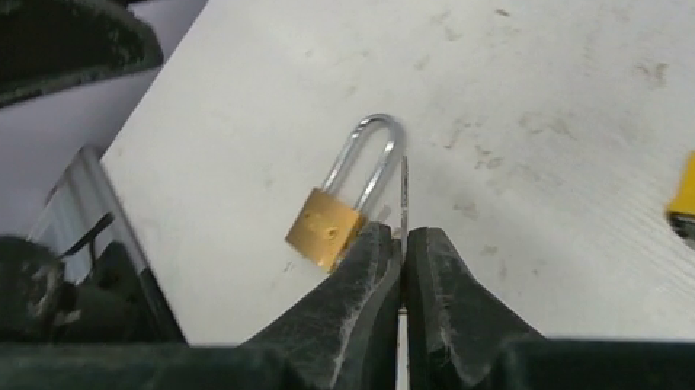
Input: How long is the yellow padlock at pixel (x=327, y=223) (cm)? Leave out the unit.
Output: 11.5
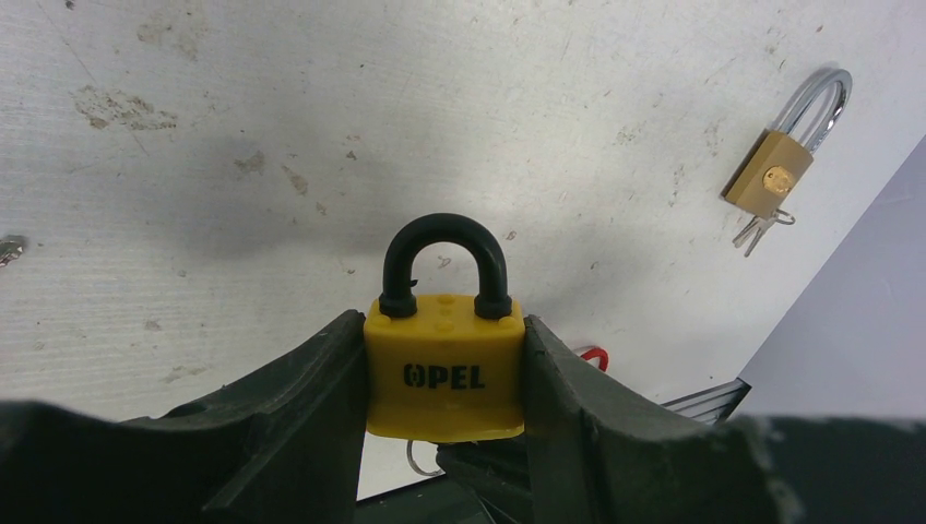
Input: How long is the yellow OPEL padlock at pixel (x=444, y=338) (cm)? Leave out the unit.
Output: 6.1
